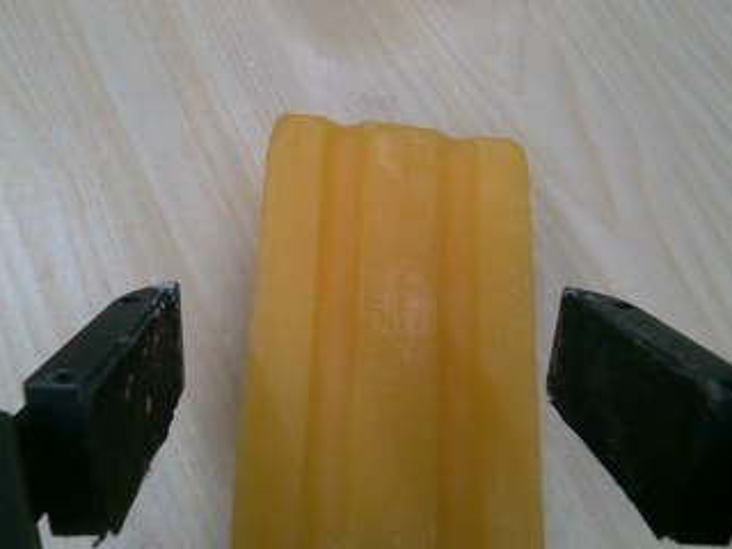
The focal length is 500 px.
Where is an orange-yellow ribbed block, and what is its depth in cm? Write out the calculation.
Position in the image: (390, 451)
Edges: (250, 332), (531, 332)
Size in the image = 531 - 250 = 281 px
Physical size ≈ 6.9 cm
Depth = focal length · physical size / size in the image = 500 · 6.9 / 281 = 12.3 cm
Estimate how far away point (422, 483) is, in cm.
11.2
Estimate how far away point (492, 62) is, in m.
0.177
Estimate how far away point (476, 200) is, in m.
0.130
